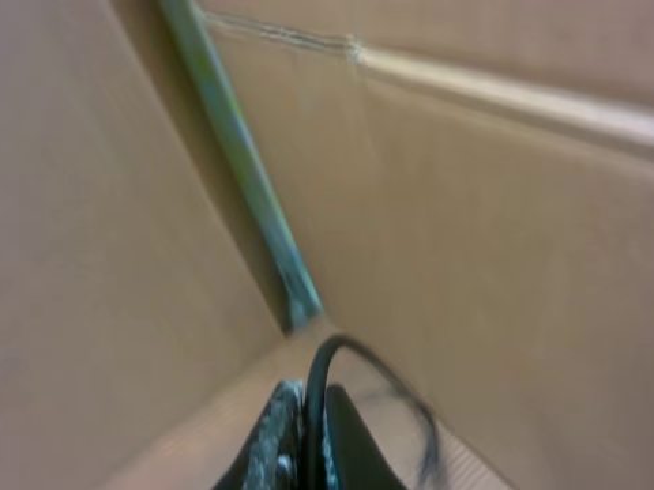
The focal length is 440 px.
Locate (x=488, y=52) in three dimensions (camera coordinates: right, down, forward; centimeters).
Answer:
(7.0, -8.4, 19.3)

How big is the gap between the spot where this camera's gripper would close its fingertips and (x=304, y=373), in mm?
552

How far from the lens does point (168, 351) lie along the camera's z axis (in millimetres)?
550

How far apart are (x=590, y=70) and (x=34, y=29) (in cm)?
37.7

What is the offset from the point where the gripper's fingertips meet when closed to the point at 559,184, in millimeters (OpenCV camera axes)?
(106, -62, 105)

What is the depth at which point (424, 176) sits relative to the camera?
0.273m

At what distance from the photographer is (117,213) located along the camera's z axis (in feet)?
1.423

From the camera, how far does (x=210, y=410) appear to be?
619 mm

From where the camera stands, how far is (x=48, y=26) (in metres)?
0.336

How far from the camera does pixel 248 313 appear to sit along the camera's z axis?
60.5 centimetres

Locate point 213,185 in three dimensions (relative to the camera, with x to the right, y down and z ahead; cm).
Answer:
(-12.6, -6.6, 48.8)

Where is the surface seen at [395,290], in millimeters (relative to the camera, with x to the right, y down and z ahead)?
(63, 42, 411)

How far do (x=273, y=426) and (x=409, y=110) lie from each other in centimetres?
21.5

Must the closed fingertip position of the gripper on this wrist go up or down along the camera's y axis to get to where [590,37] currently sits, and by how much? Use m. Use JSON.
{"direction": "up", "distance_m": 0.109}

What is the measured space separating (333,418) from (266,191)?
471 millimetres

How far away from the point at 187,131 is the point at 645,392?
42.0 cm

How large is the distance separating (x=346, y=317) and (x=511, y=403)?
274 mm

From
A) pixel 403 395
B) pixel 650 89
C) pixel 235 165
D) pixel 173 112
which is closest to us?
pixel 650 89

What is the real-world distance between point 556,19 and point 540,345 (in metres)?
0.193

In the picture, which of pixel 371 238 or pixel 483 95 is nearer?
pixel 483 95

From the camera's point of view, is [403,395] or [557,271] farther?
[403,395]

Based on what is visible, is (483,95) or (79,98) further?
(79,98)

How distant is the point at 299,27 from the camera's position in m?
0.292

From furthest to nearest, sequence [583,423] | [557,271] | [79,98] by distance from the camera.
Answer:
[79,98], [583,423], [557,271]

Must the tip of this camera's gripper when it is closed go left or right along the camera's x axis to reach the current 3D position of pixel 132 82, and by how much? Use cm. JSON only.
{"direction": "left", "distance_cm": 17.2}

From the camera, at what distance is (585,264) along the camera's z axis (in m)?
0.214

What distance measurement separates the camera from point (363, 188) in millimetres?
342
